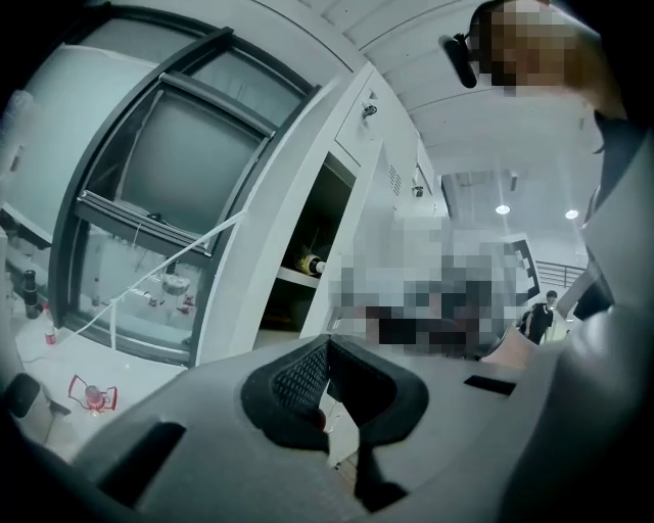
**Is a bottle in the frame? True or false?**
True

